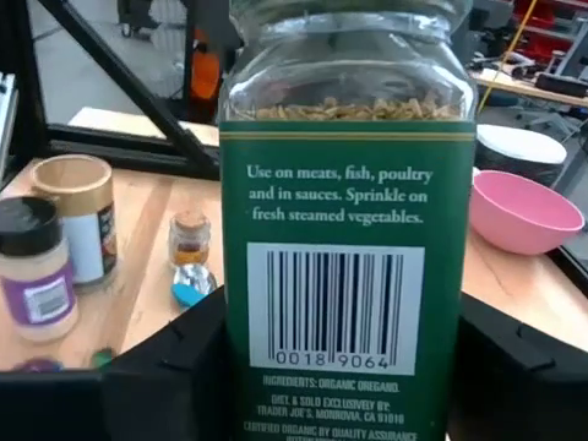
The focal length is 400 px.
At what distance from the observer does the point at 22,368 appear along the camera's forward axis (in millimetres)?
289

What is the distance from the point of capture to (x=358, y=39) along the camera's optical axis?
2.66 inches

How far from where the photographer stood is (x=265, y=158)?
0.222 feet

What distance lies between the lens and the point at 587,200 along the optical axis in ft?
9.41

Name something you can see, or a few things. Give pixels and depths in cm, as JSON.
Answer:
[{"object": "green barcode label", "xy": [339, 305], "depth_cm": 7.0}]

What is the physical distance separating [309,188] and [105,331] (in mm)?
323

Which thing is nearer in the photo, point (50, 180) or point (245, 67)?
point (245, 67)

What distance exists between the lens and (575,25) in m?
4.07

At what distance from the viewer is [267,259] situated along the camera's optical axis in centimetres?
7.1

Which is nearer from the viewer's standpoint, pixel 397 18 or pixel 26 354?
pixel 397 18

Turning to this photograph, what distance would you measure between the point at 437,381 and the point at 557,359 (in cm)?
2.0

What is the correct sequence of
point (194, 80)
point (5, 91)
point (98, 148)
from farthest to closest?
1. point (194, 80)
2. point (98, 148)
3. point (5, 91)

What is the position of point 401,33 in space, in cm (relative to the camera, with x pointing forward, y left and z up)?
(6.9, -1.8, 3.2)

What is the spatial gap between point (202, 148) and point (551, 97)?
2.19 metres

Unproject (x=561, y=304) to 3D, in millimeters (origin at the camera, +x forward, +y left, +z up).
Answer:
(487, -328, -103)

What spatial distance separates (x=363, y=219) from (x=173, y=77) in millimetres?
2720

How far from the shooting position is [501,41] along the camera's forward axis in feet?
7.75

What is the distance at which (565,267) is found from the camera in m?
0.54
